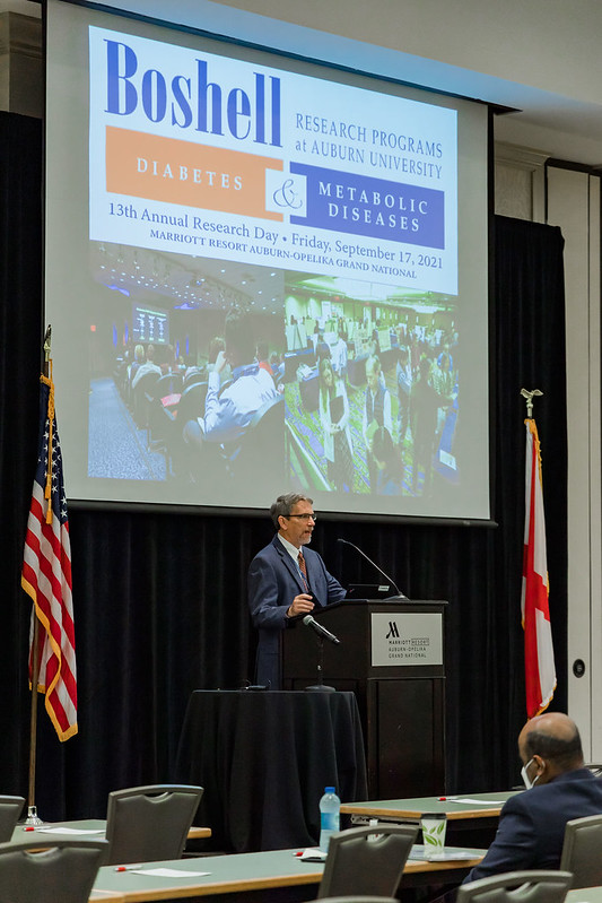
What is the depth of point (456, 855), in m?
7.104
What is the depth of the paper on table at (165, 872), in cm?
660.9
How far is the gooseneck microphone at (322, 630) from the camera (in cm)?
988.9
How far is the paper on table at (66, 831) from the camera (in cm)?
815.3
